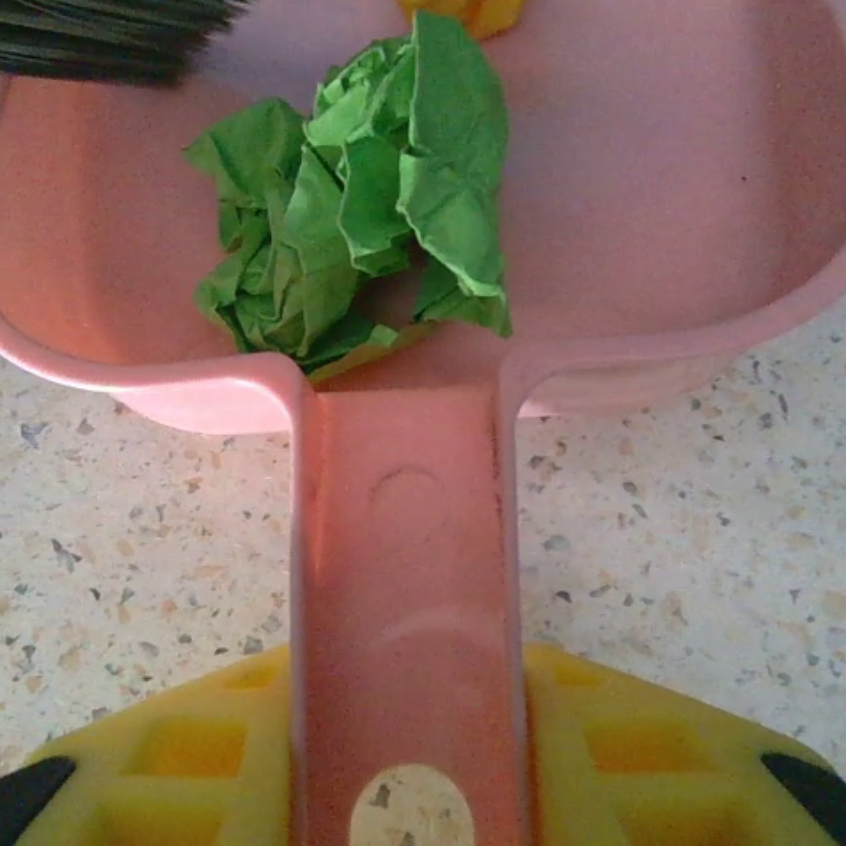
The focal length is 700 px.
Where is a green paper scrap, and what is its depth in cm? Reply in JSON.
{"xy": [332, 197], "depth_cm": 10.9}
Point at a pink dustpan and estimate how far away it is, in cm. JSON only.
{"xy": [710, 158], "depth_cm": 12.7}
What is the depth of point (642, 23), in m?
0.138
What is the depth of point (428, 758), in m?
0.076
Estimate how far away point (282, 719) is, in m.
0.073
